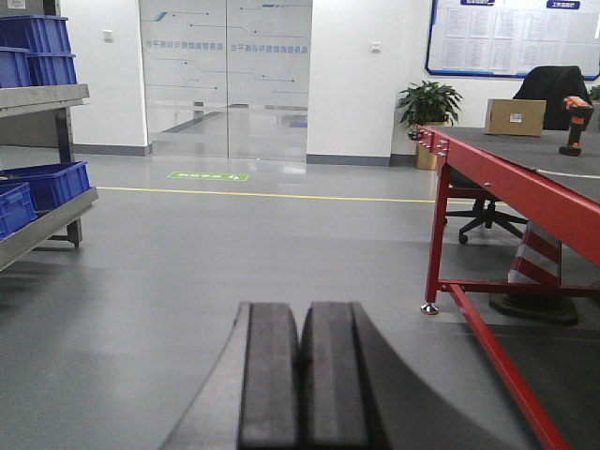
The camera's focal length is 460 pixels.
(1) Give the pixel coordinates of a red-framed worktop.
Solution: 506,184
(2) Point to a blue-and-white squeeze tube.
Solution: Blue-and-white squeeze tube not found
(3) How much distance lies between the brown cardboard box at 514,118 and the spot at 343,29, point to point in metres? Leave out the unit.
Solution: 3.25
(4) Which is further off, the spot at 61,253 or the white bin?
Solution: Not in this picture
